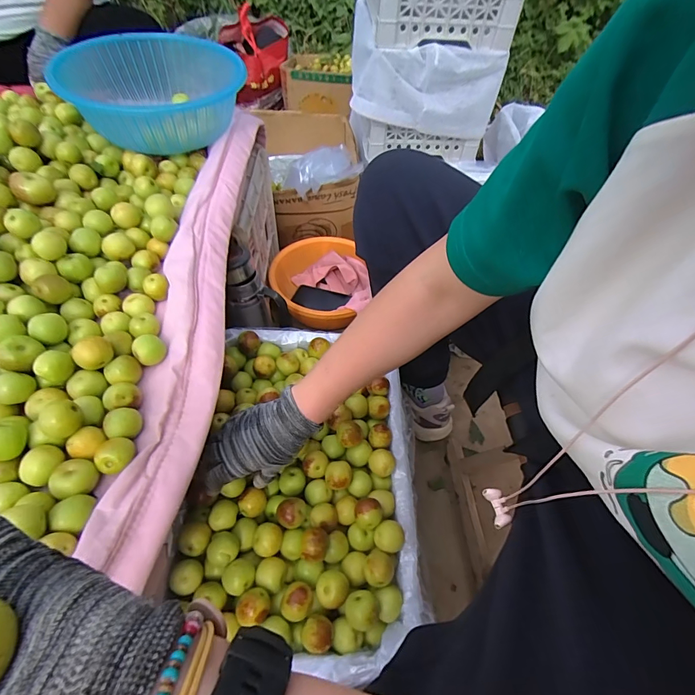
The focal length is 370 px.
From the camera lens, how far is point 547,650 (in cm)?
20.6

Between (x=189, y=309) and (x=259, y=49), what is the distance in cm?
157.5

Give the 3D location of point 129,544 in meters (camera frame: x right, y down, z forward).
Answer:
(-0.171, 0.155, 0.294)

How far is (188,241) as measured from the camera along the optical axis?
483mm

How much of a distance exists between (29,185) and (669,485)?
673mm

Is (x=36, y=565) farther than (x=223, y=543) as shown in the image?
No

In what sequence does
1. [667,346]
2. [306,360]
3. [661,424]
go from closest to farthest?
[667,346]
[661,424]
[306,360]

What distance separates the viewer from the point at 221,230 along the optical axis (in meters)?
0.53

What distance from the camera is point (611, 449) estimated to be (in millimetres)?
200

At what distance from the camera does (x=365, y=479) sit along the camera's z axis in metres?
0.47

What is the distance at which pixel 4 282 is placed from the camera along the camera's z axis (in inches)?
15.93

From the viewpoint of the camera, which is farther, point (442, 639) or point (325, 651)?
point (325, 651)

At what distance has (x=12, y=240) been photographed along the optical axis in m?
0.44

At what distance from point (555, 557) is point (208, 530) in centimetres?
34.1

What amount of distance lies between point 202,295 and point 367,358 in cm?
22.2

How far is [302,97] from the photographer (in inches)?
57.48

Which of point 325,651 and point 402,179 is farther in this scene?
point 402,179

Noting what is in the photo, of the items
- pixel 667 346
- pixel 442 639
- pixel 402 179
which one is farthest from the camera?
pixel 402 179

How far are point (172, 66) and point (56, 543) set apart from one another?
0.81 meters

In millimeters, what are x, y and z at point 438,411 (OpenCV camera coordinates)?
(167, 118, 688)

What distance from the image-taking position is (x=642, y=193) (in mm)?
163

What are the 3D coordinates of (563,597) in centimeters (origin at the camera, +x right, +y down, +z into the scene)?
(13.4, 15.5, 23.2)

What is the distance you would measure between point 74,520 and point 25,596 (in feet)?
0.62
